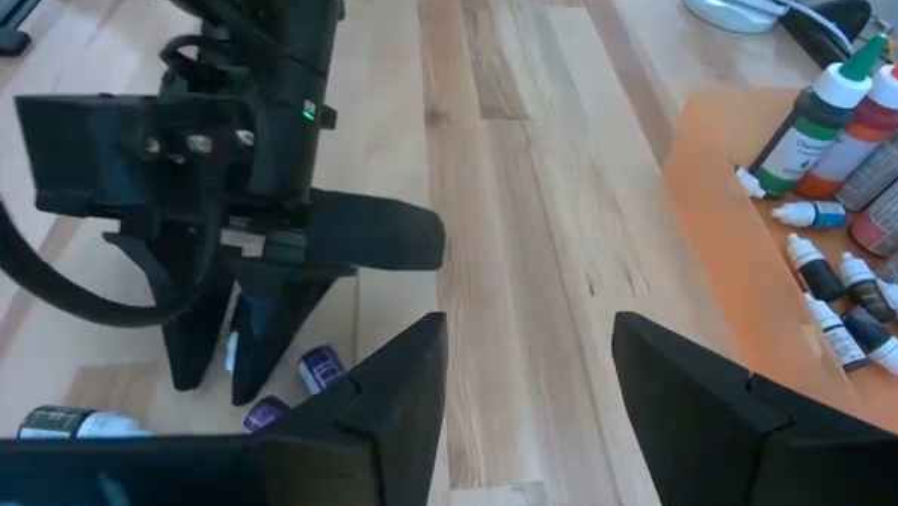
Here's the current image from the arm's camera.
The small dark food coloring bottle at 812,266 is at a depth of 0.31 m.
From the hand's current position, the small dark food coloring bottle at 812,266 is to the right.
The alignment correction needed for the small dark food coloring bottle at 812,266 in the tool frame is 0.20 m right and 0.06 m down.
